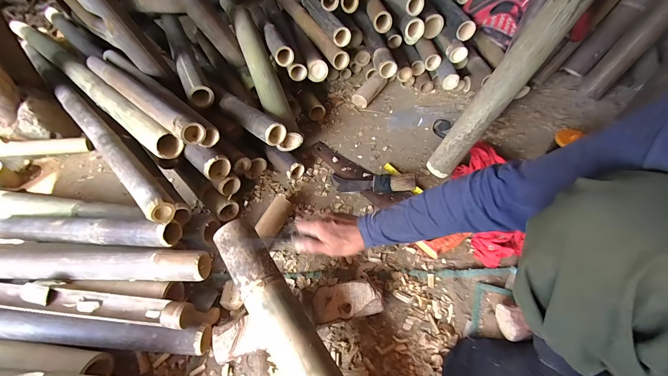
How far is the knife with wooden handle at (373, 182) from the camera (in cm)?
80.3
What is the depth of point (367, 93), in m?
0.997
